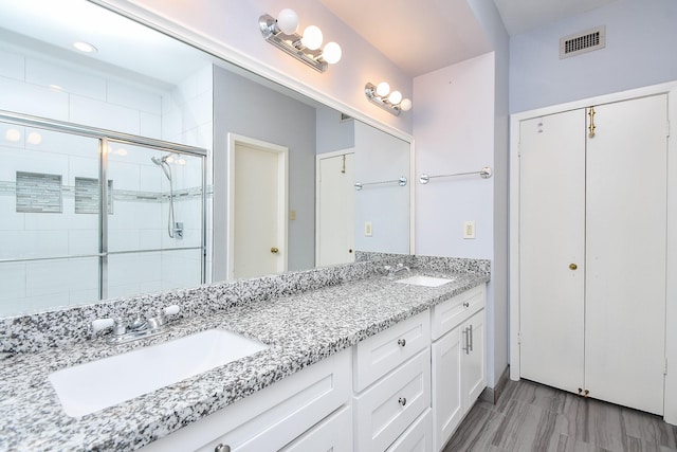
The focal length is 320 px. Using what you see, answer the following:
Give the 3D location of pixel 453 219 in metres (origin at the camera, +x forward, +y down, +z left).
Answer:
(2.28, -0.05, -0.83)

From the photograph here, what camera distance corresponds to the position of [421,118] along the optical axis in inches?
95.7

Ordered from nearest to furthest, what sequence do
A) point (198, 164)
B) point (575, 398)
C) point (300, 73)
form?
point (198, 164) < point (300, 73) < point (575, 398)

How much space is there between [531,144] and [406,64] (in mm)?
1096

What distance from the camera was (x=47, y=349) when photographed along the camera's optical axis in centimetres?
82

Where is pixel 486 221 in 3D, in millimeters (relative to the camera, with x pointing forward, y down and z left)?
(2143, -29, -1001)

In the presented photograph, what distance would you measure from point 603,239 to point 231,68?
7.95 ft

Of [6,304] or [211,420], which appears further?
[6,304]

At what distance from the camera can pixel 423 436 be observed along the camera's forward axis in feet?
4.53

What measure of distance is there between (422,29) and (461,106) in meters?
0.64

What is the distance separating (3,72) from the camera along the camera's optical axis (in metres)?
0.77

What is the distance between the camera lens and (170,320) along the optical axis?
3.40ft

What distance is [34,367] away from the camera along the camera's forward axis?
72 centimetres

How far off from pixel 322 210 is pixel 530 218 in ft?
5.40

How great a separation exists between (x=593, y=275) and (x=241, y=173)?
232 cm

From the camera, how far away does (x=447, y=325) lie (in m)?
1.61

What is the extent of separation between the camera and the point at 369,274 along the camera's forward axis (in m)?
2.02

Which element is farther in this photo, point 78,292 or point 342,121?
point 342,121

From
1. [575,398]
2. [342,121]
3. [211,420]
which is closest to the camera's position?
[211,420]

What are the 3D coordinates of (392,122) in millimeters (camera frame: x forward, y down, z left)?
(2203, -723, -380)

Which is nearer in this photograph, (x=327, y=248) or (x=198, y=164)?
(x=198, y=164)

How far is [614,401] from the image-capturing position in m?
2.05

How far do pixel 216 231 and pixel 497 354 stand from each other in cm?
209
